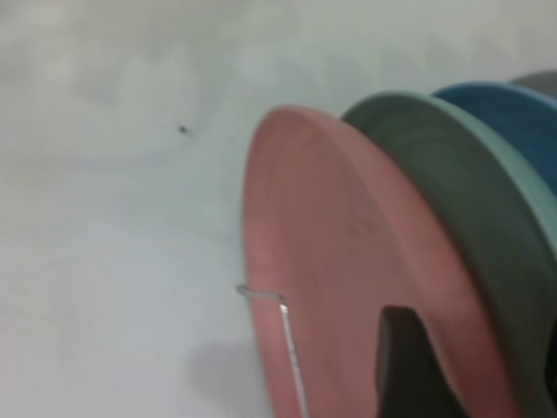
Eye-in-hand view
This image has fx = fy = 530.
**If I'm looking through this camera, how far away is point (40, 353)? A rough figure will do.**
From the lens, point (40, 353) is about 30 centimeters away.

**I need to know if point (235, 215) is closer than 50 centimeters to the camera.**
yes

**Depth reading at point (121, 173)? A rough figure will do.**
The picture puts point (121, 173) at a depth of 34 centimeters.

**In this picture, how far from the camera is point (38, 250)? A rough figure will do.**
Point (38, 250) has a depth from the camera of 32 centimeters.

